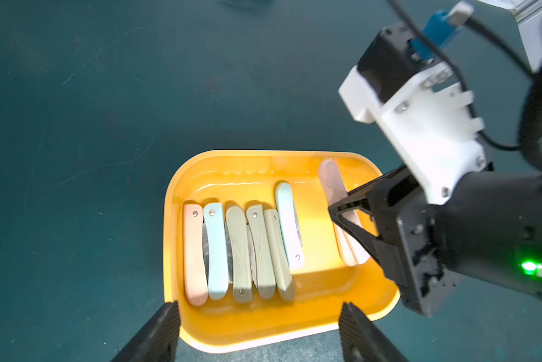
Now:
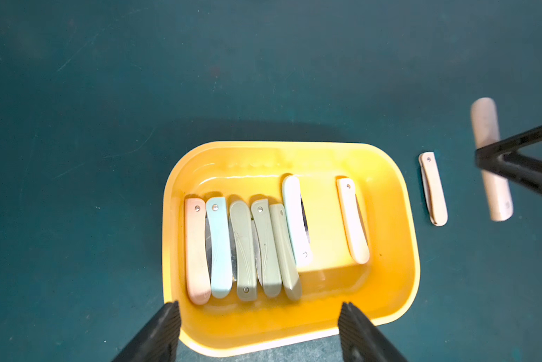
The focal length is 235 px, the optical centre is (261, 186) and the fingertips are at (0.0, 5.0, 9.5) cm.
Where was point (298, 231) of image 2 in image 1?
[291, 235]
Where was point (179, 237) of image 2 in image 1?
[177, 241]
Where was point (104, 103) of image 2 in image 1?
[107, 115]
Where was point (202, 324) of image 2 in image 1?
[199, 324]
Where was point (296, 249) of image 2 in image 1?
[289, 252]
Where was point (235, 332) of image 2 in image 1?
[231, 330]
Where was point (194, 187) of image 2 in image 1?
[191, 193]
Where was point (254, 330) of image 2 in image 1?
[250, 329]
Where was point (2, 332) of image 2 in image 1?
[4, 335]
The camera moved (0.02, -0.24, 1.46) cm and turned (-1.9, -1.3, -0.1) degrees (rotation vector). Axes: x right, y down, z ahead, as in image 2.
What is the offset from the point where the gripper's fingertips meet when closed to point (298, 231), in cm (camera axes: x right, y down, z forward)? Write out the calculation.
Same point in image 1: (291, 235)
Lens distortion: small
With the camera's turn undone = (291, 235) rotated by (1.9, 1.3, 0.1) degrees = (296, 227)
Shift in y = 227 - 231 = -4 px, too small to triangulate
Depth: about 26.6 cm
Right of the camera: about 4.2 cm
Down from the camera: about 4.7 cm
From the fingertips = (right, down, depth) - fingertips = (4.2, 4.7, 26.6) - (0.0, 5.0, 9.5) = (4.2, -0.3, 17.1) cm
Would closing now pinch that exact spot? no
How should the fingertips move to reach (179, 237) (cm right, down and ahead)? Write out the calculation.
Same point in image 1: (177, 241)
Lens distortion: small
With the camera's turn undone = (177, 241) rotated by (1.9, 1.3, 0.1) degrees = (183, 232)
Shift in y = 232 - 237 = -5 px, too small to triangulate
Depth: about 22.9 cm
Right of the camera: about -8.0 cm
Down from the camera: about 4.7 cm
From the fingertips = (right, down, depth) - fingertips = (-8.0, 4.7, 22.9) - (0.0, 5.0, 9.5) = (-8.0, -0.3, 13.4) cm
Would closing now pinch that exact spot? no
